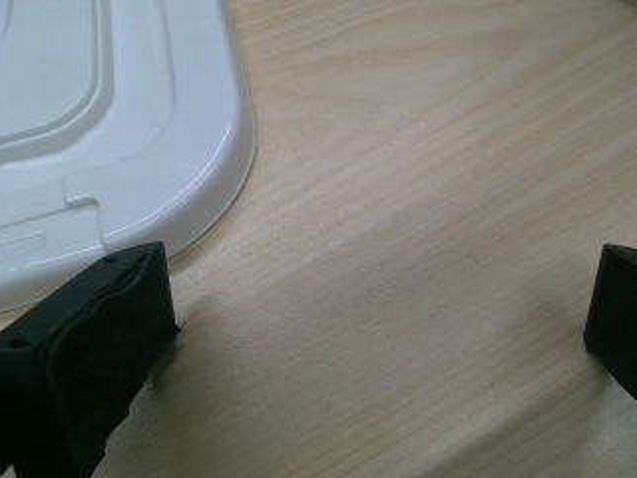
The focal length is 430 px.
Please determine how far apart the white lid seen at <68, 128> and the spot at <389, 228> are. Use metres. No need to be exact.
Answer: 0.09
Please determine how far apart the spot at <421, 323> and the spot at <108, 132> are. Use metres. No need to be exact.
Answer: 0.09
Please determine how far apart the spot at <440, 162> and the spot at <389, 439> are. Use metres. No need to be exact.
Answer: 0.07
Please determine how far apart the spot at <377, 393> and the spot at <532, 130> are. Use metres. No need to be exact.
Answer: 0.09
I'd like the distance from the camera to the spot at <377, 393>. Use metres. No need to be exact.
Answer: 0.09
